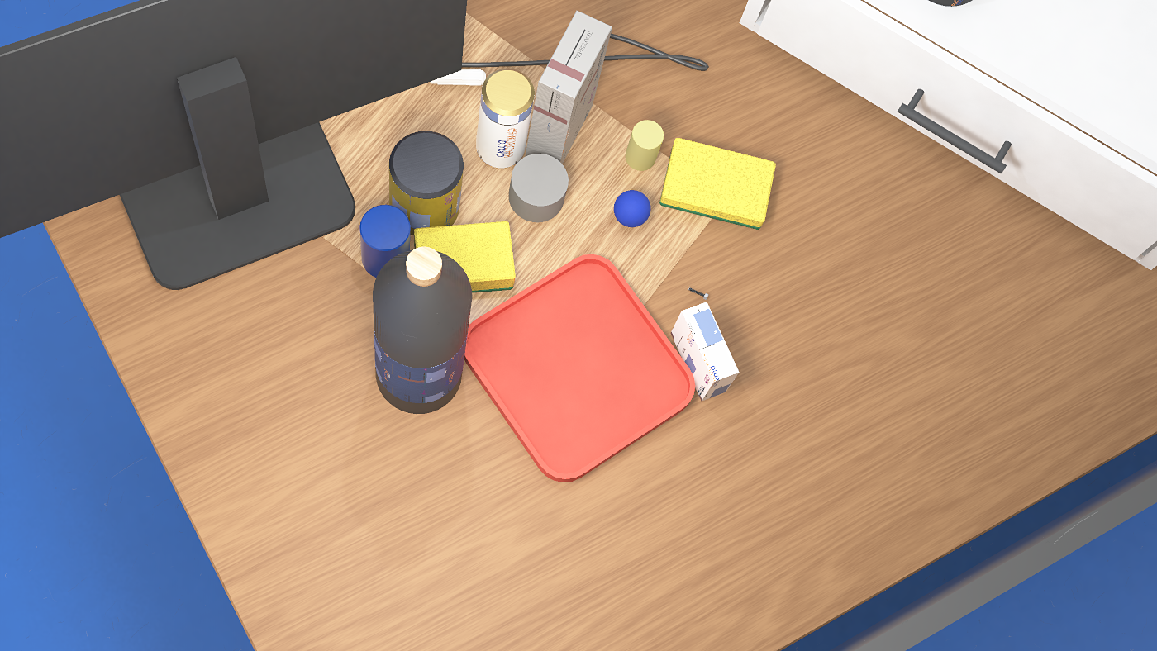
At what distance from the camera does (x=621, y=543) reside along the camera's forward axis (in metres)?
1.620

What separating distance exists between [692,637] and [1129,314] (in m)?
0.605

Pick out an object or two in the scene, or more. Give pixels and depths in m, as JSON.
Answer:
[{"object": "ball", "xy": [632, 208], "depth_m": 1.696}, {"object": "sponge", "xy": [475, 252], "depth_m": 1.663}]

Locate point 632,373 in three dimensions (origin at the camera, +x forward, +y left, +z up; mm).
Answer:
(1673, -56, -50)

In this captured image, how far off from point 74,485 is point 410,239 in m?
0.762

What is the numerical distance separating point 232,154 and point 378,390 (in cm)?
28.0

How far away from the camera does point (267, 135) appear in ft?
5.270

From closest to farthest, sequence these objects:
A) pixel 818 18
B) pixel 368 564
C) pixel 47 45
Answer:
pixel 47 45 → pixel 368 564 → pixel 818 18

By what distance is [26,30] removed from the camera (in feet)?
7.845

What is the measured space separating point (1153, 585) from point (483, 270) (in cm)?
119.5

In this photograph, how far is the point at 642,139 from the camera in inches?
67.00

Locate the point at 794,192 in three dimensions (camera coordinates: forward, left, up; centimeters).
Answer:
(176.6, -23.6, 14.6)

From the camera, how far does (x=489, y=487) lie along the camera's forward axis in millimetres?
1624

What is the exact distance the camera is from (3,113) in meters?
1.356

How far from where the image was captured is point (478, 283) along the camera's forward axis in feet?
5.450

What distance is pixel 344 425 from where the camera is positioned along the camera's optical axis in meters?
1.628

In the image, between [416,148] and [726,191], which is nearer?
[416,148]

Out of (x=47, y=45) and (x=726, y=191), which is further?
(x=726, y=191)
